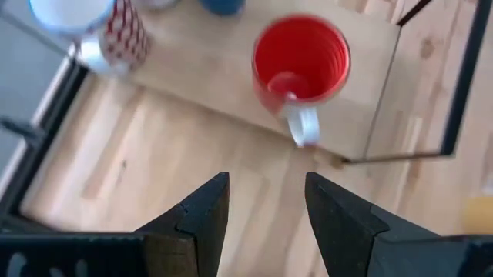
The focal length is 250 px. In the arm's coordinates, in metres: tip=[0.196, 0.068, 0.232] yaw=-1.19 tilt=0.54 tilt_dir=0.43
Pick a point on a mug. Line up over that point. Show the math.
Mug: at (302, 57)
Spot straight below the gripper: (261, 187)
Offset right in the picture: about 0.045 m
Offset up in the picture: about 0.139 m
Picture right, in the arm's axes = (cos(yaw), sin(yaw)) = (cos(-1.19), sin(-1.19)) = (0.372, -0.928)
Picture up, in the arm's axes = (-sin(yaw), cos(yaw)) = (0.928, 0.372)
Move = offset right * picture right + offset up * picture up = 0.045 * (0.372, -0.928) + 0.139 * (0.928, 0.372) = (0.146, 0.010) m
New position = tip + move = (0.196, 0.068) + (0.146, 0.010) = (0.342, 0.078) m
Distance to move = sqrt(0.146^2 + 0.010^2) = 0.146 m
Lined up already (within 0.02 m)? 0.146 >= 0.02, so no
